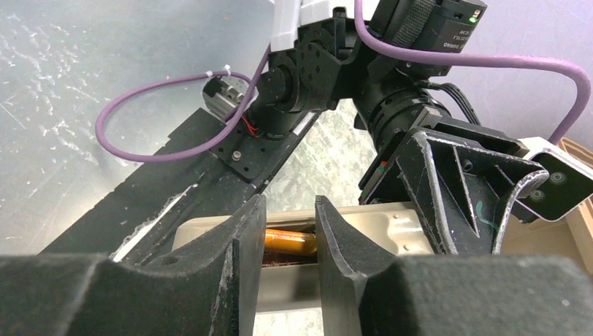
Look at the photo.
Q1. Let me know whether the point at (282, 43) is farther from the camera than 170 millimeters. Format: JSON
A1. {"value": true}

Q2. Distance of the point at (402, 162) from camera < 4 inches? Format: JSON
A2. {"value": false}

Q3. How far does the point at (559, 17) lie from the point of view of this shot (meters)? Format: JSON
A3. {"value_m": 0.458}

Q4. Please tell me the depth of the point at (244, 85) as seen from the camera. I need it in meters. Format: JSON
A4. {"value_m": 0.474}

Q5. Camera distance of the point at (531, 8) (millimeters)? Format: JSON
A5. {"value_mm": 466}

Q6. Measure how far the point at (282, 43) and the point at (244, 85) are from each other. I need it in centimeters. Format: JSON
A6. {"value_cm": 15.5}

